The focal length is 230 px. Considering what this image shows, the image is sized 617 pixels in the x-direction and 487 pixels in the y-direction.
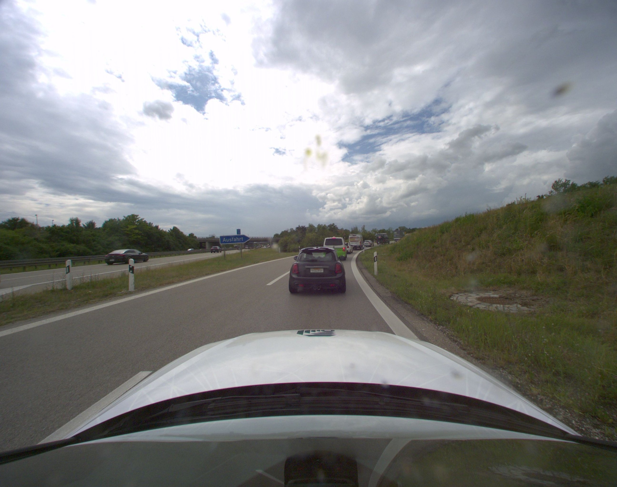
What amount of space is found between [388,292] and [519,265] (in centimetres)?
417

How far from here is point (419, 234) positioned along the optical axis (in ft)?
74.9

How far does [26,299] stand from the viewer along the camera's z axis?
6647mm

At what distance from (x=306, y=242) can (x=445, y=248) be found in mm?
41519

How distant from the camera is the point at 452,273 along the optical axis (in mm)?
9864

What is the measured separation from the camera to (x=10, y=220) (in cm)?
5954

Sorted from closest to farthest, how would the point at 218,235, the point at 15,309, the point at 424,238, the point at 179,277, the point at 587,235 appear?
1. the point at 15,309
2. the point at 587,235
3. the point at 179,277
4. the point at 424,238
5. the point at 218,235

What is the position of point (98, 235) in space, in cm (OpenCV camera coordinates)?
(-5189, -150, 5579)

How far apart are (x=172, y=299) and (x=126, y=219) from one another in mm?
80072

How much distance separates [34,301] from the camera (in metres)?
6.39

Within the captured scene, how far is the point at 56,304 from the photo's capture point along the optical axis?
6002 millimetres

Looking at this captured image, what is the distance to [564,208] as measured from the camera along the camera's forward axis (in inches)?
328

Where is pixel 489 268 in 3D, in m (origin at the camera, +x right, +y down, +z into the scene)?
(6.38, 0.93, 8.33)

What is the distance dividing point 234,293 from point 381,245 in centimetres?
4622

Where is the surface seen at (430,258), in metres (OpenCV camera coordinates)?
(6.97, 0.95, 13.62)

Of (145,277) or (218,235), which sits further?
(218,235)

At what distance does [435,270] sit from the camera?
11580 millimetres

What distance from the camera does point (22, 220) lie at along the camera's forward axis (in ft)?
201

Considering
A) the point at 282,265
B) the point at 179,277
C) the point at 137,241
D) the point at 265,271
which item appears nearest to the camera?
the point at 179,277

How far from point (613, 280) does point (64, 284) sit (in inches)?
705

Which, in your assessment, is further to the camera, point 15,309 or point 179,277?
point 179,277

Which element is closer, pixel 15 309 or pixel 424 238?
pixel 15 309

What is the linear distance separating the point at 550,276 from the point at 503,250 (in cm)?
277
